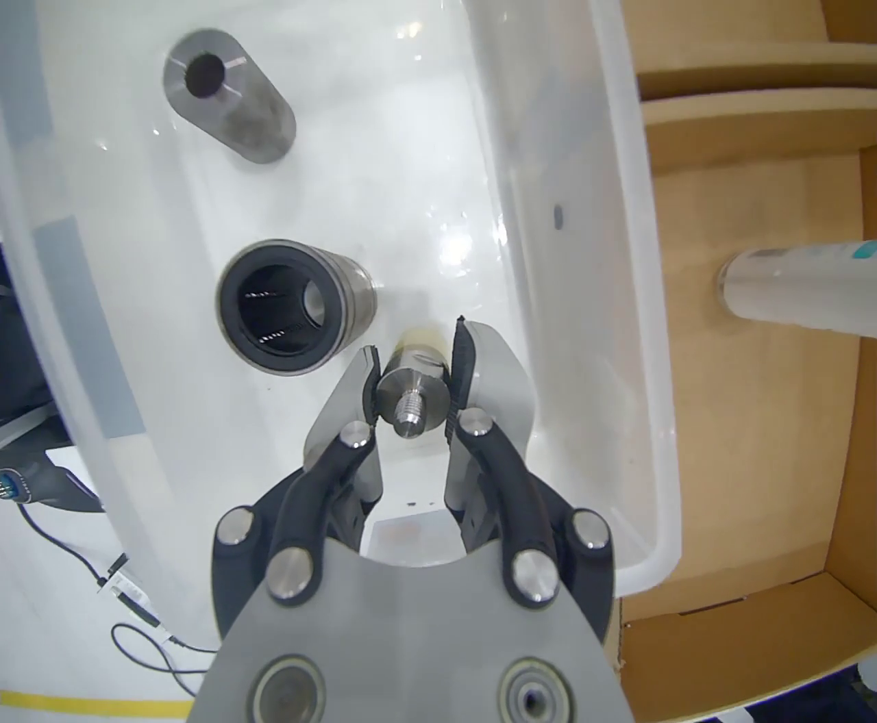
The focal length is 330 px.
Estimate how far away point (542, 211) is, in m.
0.143
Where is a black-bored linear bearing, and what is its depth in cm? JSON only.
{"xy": [291, 316], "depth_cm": 16.6}
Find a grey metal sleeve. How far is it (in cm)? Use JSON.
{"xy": [229, 95], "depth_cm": 12.4}
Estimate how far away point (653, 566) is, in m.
0.108
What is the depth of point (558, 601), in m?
0.054
